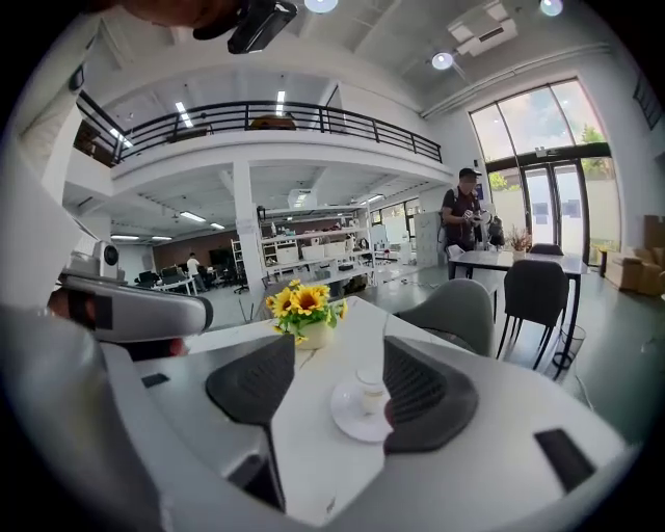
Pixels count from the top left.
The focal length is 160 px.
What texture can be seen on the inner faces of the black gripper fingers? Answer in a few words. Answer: Ridged, with raised lines
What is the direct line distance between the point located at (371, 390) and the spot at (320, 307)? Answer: ~0.21 m
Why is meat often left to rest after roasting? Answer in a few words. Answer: So it keeps its juices
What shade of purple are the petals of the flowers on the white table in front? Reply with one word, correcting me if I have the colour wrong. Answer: Yellow
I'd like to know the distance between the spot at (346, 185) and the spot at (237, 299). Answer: ~4.80 m
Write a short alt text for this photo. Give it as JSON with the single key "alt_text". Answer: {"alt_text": "Wide-angle view of a robot gripper over a white table with a small cup and saucer and a pot of sunflowers, in a bright open room with a balcony."}
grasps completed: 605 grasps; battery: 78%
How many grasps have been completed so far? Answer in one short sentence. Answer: So far, 605 grasps have been completed.
